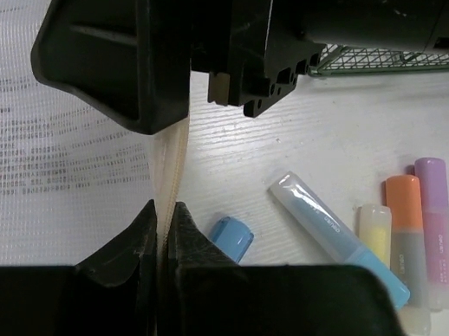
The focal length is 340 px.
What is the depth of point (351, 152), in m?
0.280
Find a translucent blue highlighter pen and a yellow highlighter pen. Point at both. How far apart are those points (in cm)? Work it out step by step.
Translucent blue highlighter pen: at (331, 234), depth: about 23.9 cm
Yellow highlighter pen: at (375, 217), depth: about 26.1 cm
Gap in the image plane: about 4.5 cm
Depth gap = 26.1 - 23.9 = 2.2 cm
Distance = sqrt(gap in the image plane^2 + depth gap^2) = sqrt(4.5^2 + 2.2^2) = 5.0 cm
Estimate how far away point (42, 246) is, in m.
0.227
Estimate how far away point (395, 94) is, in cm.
30.0
